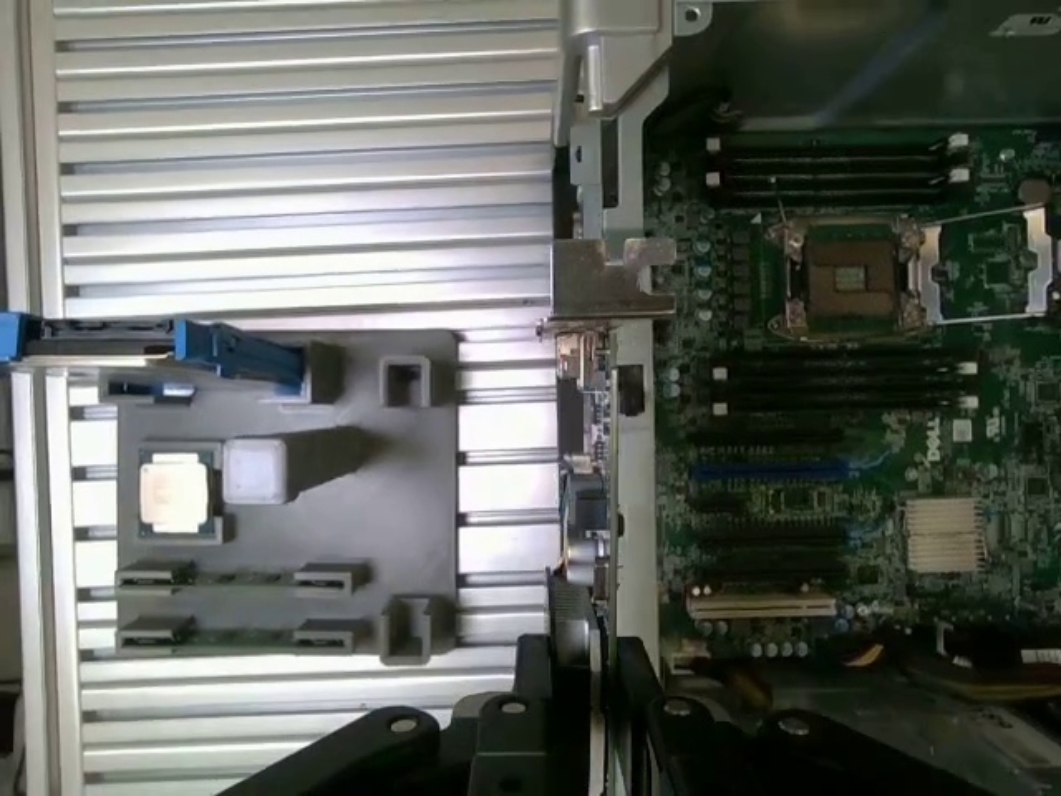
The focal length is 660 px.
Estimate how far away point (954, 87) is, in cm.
34.7
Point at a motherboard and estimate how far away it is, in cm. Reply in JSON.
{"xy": [859, 347], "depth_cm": 39.6}
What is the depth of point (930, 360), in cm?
39.6
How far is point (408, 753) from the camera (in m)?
0.085
